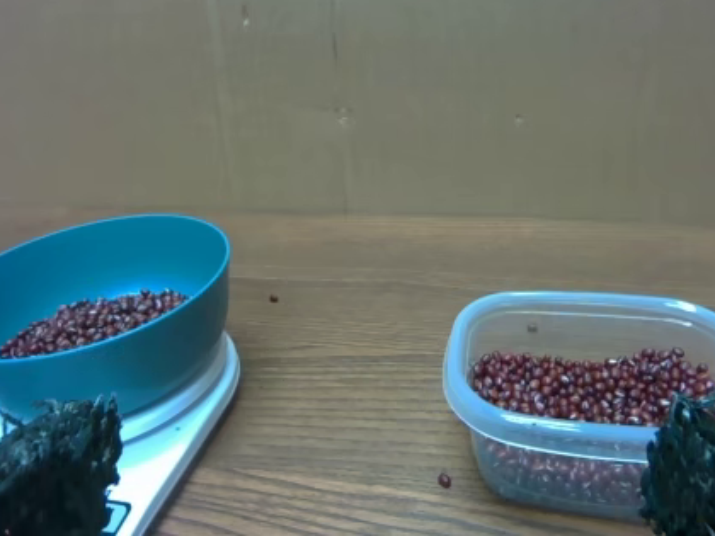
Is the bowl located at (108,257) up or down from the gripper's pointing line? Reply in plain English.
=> To aim directly at the bowl located at (108,257), the end effector must shift, in its own frame, down.
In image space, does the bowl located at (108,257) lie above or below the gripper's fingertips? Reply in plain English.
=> In the camera image, the bowl located at (108,257) is above the gripper's fingertips.
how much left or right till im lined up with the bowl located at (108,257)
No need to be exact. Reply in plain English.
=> Measured sideways from the fingers, the position of the bowl located at (108,257) is 8 inches left.
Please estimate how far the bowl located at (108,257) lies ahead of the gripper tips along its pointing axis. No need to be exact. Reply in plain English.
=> Moving straight along its axis, the tool tip reaches the level of the bowl located at (108,257) after 11 inches.
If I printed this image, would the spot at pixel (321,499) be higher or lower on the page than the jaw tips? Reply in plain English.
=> In the image, the spot at pixel (321,499) appears lower than the jaw tips.
